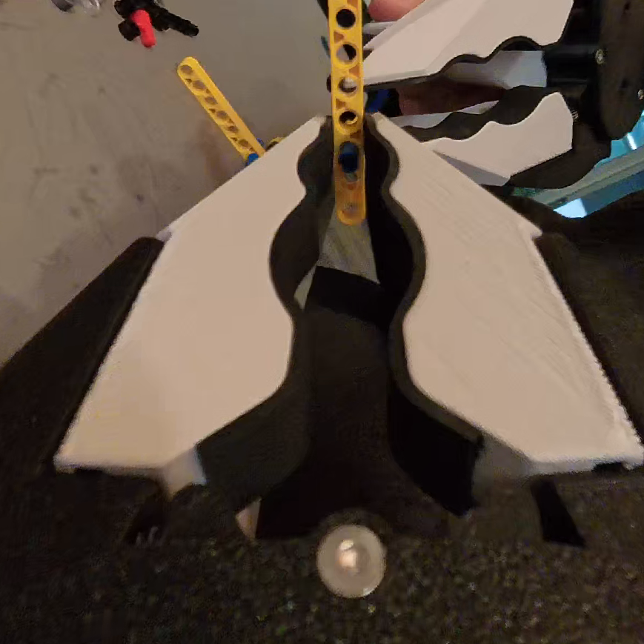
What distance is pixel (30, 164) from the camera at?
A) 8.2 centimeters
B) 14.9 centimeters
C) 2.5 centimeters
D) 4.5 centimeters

B)

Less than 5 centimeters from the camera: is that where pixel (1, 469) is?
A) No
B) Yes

A)

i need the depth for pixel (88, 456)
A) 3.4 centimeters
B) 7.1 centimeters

B)

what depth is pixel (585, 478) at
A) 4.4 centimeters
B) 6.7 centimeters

B)

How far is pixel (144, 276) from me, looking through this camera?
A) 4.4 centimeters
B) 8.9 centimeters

B)

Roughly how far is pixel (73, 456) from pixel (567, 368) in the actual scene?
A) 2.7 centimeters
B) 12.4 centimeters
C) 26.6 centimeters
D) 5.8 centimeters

D)

